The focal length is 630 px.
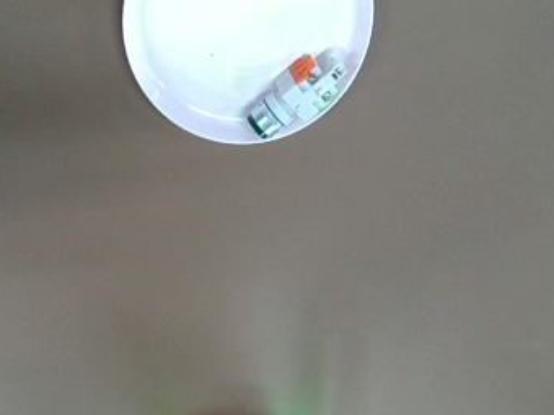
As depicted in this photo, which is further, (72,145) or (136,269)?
(136,269)

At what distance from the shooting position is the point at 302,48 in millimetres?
509

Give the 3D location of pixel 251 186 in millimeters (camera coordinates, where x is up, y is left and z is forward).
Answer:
(18, 23, 567)

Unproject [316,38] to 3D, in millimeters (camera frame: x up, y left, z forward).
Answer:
(130, -30, 506)

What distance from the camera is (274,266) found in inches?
24.29

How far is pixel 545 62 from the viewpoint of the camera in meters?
0.552

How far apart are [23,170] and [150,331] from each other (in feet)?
0.703

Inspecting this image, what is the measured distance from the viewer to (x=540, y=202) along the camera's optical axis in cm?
62.7

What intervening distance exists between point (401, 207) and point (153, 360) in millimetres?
301

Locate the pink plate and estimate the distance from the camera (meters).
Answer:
(215, 2), 0.479 meters

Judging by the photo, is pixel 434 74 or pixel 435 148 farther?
pixel 435 148

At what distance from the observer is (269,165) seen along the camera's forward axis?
1.835ft

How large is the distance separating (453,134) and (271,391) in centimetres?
34.5

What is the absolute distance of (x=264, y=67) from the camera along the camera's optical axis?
1.677 ft

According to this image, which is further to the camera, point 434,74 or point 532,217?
point 532,217

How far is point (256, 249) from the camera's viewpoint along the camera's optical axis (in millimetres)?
604

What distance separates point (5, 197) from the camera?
1.746ft

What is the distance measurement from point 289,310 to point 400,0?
0.310 m
